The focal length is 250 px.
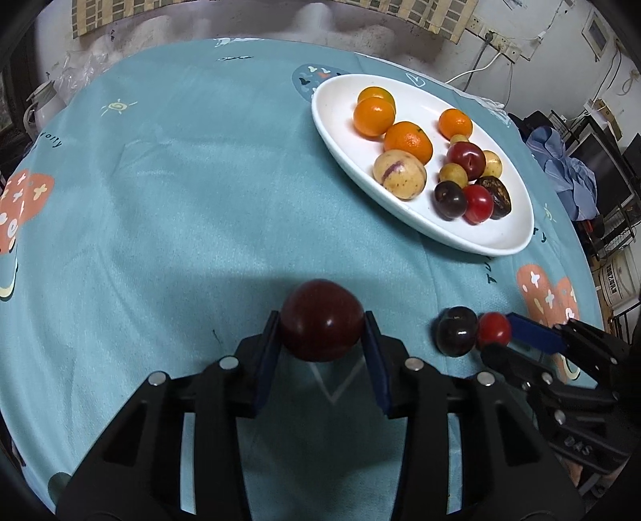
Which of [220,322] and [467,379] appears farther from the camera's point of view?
[220,322]

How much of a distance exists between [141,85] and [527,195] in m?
0.49

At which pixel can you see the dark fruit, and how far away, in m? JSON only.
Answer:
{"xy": [456, 331], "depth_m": 0.123}

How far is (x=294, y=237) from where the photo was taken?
0.15 meters

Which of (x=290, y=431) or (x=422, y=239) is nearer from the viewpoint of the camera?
(x=290, y=431)

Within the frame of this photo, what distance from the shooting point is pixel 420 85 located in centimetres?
34.7

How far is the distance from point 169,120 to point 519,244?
33.0 cm

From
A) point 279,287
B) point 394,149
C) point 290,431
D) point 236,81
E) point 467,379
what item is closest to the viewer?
point 467,379

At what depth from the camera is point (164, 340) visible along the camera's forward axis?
0.10 m

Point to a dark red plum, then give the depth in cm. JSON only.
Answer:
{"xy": [320, 318], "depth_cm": 9.9}

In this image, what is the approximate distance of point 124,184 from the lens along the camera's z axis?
0.14 meters

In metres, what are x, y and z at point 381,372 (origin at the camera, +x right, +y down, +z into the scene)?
(0.022, 0.041, 0.078)

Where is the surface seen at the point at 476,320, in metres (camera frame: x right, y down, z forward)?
(0.097, 0.041, 0.127)

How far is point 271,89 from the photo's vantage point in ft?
0.73

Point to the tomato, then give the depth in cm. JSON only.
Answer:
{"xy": [494, 329], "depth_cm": 12.8}

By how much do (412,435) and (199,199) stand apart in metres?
0.17

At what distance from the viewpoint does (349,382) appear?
0.387 ft

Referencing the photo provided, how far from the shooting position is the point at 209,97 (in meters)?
0.20

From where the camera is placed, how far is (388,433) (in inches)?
4.18

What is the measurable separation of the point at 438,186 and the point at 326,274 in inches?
4.56
